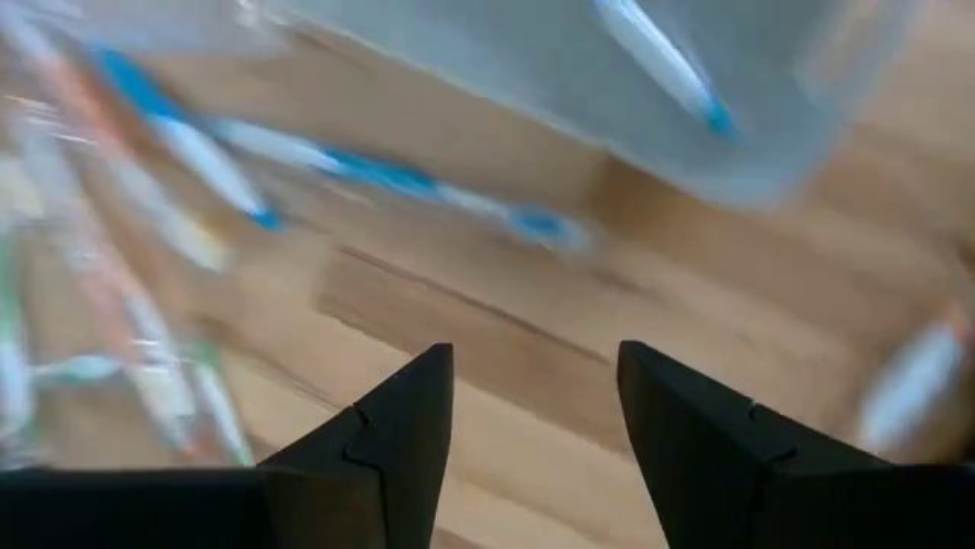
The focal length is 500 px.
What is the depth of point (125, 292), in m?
0.263
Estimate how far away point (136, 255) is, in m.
0.261
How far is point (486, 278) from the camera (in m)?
0.237
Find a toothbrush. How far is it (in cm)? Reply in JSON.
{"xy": [533, 221], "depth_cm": 22.6}
